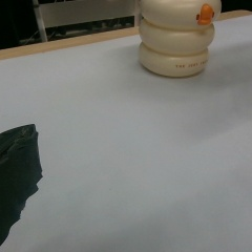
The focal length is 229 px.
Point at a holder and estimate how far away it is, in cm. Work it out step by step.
Pixel: (176, 42)
Endpoints: (141, 38), (213, 38)
Span in the image = 213 - 141 = 72 px
True span ≈ 9.4 cm
Depth = focal length * true span / span in the image = 229 * 9.4 / 72 = 29.9 cm
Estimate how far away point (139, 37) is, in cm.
43.3
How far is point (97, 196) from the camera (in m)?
0.179
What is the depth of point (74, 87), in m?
0.298
